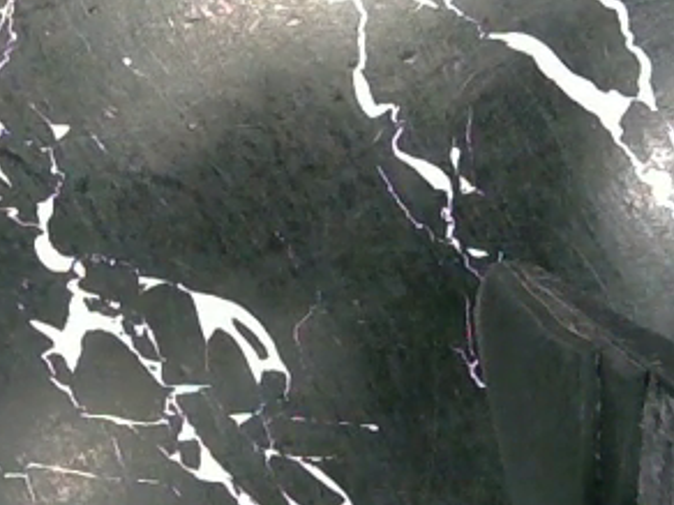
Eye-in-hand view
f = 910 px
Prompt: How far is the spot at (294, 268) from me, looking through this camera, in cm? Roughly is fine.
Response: 19

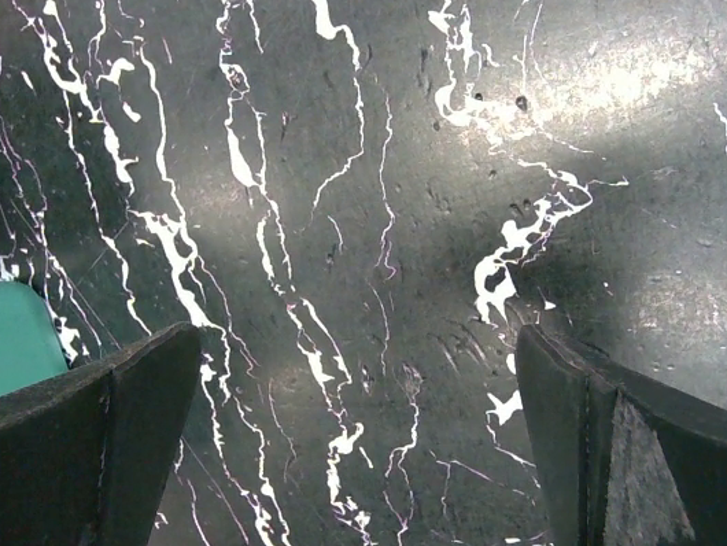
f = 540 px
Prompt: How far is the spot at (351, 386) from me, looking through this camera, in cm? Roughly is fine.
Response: 25

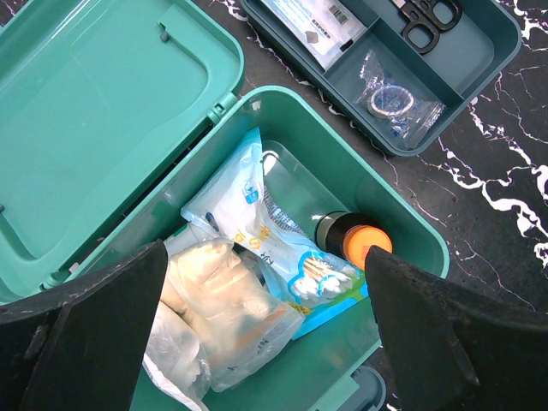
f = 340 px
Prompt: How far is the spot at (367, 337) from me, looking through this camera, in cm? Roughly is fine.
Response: 21

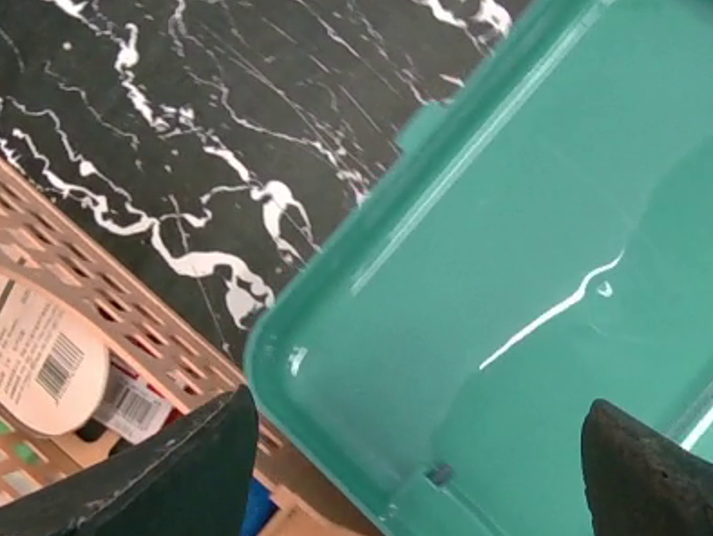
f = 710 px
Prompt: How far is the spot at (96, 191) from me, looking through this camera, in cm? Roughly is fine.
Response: 35

